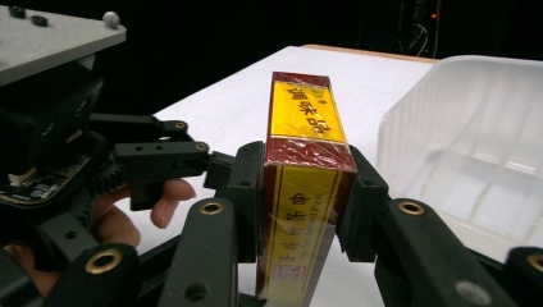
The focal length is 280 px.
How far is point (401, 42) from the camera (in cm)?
164.2
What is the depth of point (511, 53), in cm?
143.1
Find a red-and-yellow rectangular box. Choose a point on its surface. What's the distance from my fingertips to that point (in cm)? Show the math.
Where the fingertips would meet: pixel (293, 169), depth ≈ 11.2 cm
Red-and-yellow rectangular box: pixel (310, 166), depth ≈ 7.4 cm
Ahead = object depth - fingertip depth = 7.4 - 11.2 = -3.8 cm
Right of the fingertips ≈ 0.2 cm
Down from the fingertips ≈ -0.3 cm
Distance = sqrt(ahead^2 + right^2 + down^2) = sqrt((-3.8)^2 + 0.2^2 + (-0.3)^2) = 3.8 cm
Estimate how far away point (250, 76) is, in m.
0.53
